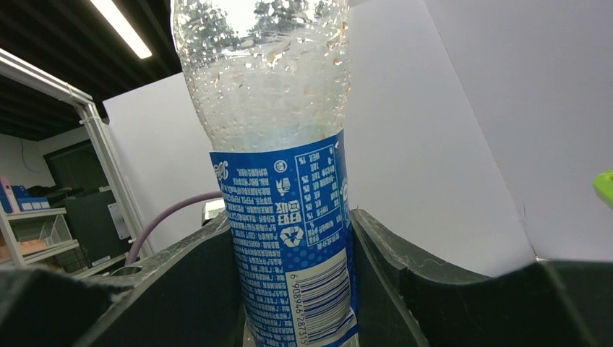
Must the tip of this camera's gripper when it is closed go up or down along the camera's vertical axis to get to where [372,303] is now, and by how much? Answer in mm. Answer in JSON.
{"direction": "down", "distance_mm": 19}

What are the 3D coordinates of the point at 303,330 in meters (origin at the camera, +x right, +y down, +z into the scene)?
(0.000, 0.051, 0.101)

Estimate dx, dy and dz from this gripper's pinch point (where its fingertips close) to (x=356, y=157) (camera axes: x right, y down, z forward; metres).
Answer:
(0.153, -0.062, 0.763)

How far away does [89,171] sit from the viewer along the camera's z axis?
3405 millimetres

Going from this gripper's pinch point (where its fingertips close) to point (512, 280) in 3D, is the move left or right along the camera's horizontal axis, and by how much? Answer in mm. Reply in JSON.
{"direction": "right", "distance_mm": 27}

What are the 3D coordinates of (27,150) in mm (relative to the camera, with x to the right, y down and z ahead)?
(-2866, -232, 3203)

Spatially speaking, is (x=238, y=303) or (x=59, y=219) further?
(x=59, y=219)

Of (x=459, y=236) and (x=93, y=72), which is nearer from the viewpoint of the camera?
(x=459, y=236)

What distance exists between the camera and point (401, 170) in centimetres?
92.9

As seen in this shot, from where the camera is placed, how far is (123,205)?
811 mm

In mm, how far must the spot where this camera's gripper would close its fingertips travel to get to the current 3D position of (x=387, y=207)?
812

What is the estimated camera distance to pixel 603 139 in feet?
2.156

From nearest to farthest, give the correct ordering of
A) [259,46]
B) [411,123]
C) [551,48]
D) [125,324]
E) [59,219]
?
[125,324]
[259,46]
[551,48]
[411,123]
[59,219]

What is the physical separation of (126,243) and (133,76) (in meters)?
2.970

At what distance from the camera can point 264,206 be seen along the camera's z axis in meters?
0.094

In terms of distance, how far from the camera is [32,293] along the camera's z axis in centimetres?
3.2

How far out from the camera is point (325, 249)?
9.9 centimetres

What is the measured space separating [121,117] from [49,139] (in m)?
3.425

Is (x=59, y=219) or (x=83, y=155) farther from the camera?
(x=83, y=155)

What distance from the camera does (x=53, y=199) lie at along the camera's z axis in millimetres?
2976

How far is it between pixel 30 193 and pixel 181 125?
279.2 cm

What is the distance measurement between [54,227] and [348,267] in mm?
3350

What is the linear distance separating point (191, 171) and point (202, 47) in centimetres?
81.4

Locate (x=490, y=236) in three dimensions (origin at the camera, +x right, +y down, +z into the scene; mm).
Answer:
(574, 196, 959)

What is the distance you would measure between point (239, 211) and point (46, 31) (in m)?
3.235

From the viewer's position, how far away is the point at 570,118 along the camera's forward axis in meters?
0.702

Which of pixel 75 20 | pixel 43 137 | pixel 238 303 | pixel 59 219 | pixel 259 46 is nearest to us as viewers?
pixel 259 46
